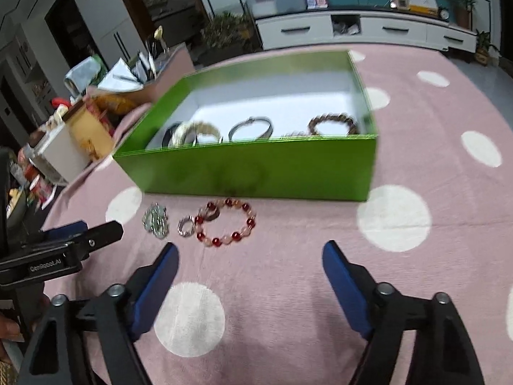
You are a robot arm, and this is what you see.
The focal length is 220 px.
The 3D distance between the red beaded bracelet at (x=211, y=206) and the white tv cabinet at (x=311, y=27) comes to 176.7 centimetres.
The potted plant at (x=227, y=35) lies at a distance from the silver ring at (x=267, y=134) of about 187.9 centimetres.
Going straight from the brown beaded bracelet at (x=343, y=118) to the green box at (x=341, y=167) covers 12.2 centimetres.
